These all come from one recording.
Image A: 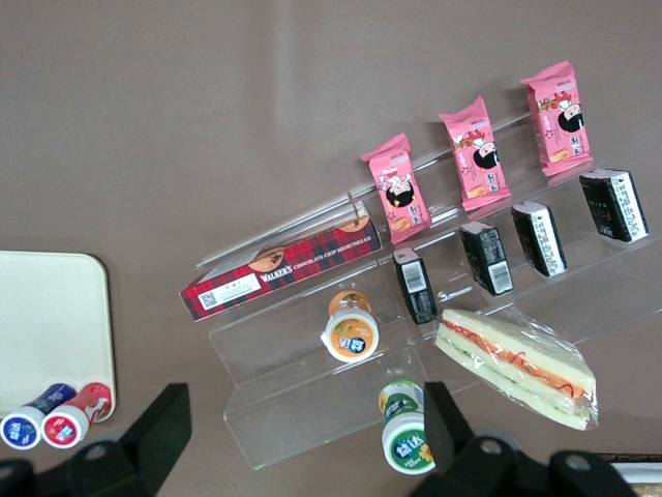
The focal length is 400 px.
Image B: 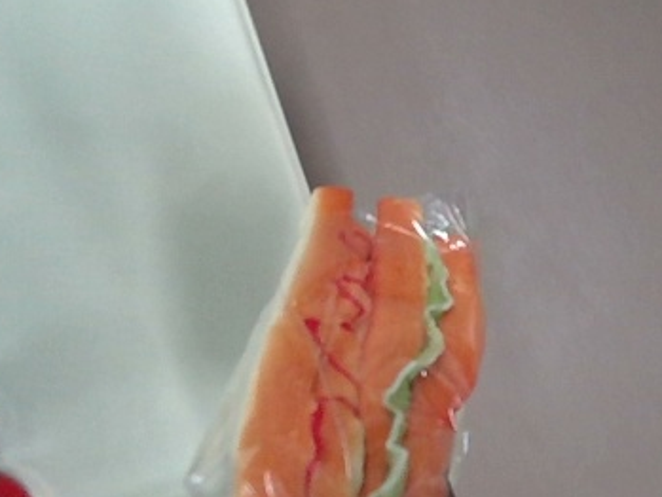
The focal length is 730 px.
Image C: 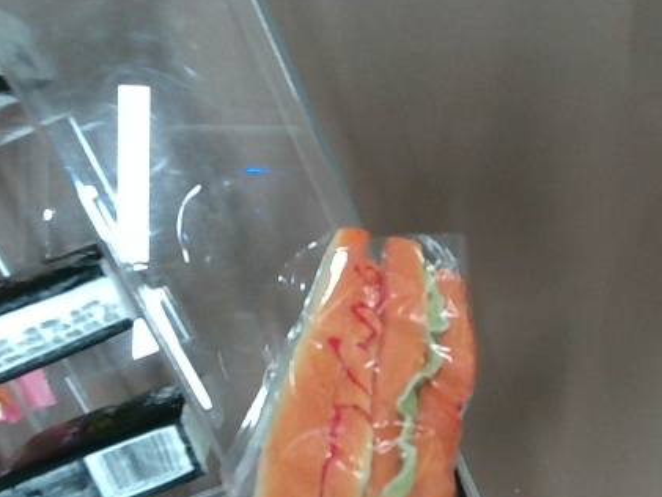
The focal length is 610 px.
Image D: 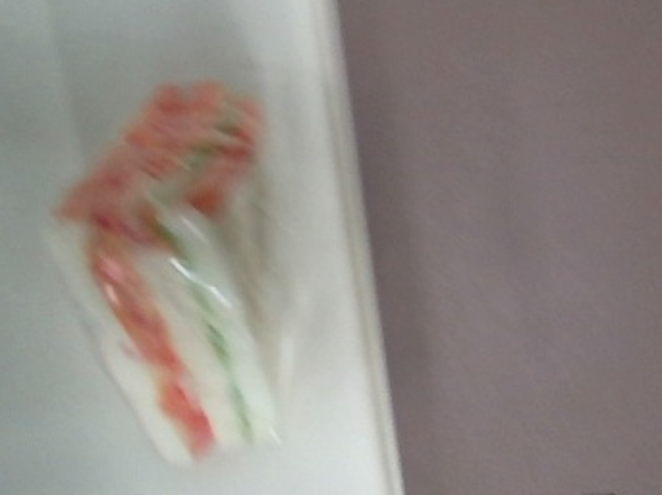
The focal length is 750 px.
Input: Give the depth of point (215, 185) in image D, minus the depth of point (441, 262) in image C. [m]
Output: 0.109
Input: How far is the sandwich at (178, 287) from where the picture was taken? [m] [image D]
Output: 0.259
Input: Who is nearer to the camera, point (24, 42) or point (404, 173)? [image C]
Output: point (24, 42)
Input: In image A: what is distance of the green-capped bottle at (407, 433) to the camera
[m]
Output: 0.360
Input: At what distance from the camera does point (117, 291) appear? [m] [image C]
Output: 0.210
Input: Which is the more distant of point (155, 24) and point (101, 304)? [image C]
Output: point (155, 24)
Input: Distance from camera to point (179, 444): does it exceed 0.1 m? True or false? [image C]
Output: true
